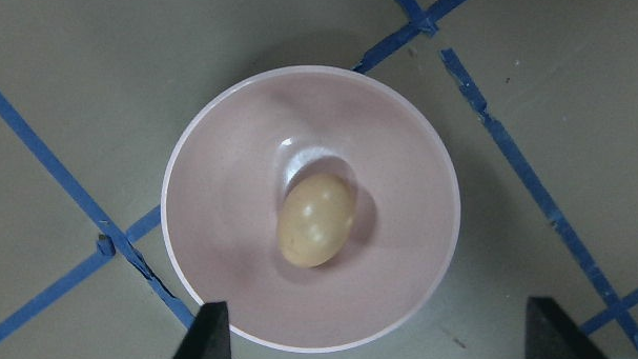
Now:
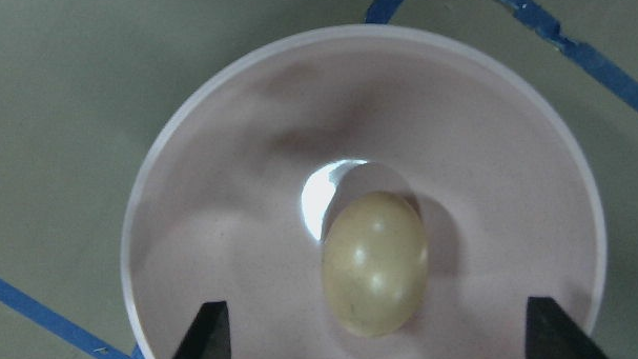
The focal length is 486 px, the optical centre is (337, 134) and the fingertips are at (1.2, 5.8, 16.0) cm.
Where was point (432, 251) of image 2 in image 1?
[356, 223]
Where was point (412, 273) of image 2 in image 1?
[338, 231]
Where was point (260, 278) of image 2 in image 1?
[237, 205]
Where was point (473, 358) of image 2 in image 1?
[360, 296]
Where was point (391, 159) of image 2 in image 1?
[348, 156]
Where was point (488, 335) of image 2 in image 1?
[373, 285]
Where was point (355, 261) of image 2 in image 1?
[304, 213]
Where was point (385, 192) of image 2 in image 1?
[337, 175]
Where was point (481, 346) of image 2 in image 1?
[367, 291]
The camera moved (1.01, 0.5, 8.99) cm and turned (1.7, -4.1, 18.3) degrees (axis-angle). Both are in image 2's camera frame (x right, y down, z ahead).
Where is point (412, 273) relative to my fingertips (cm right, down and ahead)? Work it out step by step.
In image 1: (338, 231)
Lens distortion: small
Corrected for the turn = (338, 231) rotated by (-1.7, 4.1, -18.3) degrees = (405, 236)
Parallax in y = 236 − 273 = -37 px
Pixels from centre = 236 − 134 = 102 px
Depth = (focal length × move down − pixels from centre × move ahead) ÷ parallax = (486 × 0.5 − 102 × 8.99) ÷ (-37) = (243 − 916.98) ÷ (-37) = -673.98 ÷ (-37) = 18.2 cm
Right of the camera = (x − centre x) × depth ÷ focal length = (412 − 337) × 18.2 ÷ 486 = 2.8 cm
Down from the camera = (y − centre y) × depth ÷ focal length = (273 − 134) × 18.2 ÷ 486 = 5.2 cm
From the fingertips = (right, down, depth) − fingertips = (2.8, 5.2, 18.2) − (1.2, 5.8, 16.0) = (1.6, -0.6, 2.2) cm
Between the fingers? no
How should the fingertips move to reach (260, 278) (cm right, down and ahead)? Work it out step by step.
In image 1: (237, 205)
Lens distortion: small
Corrected for the turn = (237, 205) rotated by (-1.7, 4.1, -18.3) degrees = (301, 241)
Parallax in x = 301 − 260 = 41 px
Pixels from centre = 301 − 337 = -36 px
Depth = (focal length × move right − pixels from centre × move ahead) ÷ parallax = (486 × 1.01 − (-36) × 8.99) ÷ 41 = (490.86 − (-323.64)) ÷ 41 = 814.5 ÷ 41 = 19.9 cm
Right of the camera = (x − centre x) × depth ÷ focal length = (260 − 337) × 19.9 ÷ 486 = -3.2 cm
Down from the camera = (y − centre y) × depth ÷ focal length = (278 − 134) × 19.9 ÷ 486 = 5.9 cm
From the fingertips = (right, down, depth) − fingertips = (-3.2, 5.9, 19.9) − (1.2, 5.8, 16.0) = (-4.4, 0.1, 3.9) cm
Between the fingers? no
